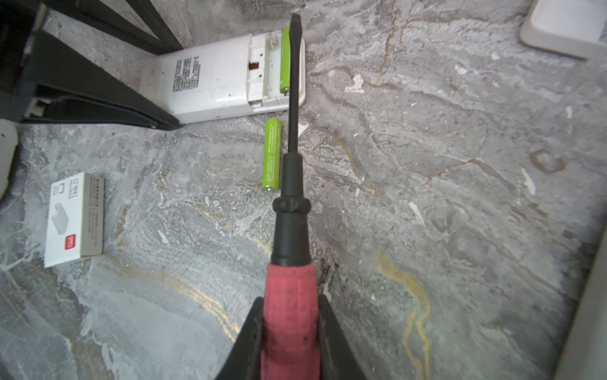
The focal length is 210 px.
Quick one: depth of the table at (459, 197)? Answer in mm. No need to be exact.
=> 112
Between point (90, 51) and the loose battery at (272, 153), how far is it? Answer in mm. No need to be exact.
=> 230
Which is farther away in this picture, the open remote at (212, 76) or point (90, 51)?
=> point (90, 51)
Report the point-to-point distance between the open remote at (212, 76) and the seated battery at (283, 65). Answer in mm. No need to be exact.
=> 49
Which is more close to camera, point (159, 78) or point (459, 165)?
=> point (459, 165)
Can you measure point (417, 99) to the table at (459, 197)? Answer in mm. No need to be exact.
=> 59
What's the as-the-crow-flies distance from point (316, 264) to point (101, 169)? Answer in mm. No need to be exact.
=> 182
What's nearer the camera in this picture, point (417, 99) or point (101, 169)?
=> point (417, 99)
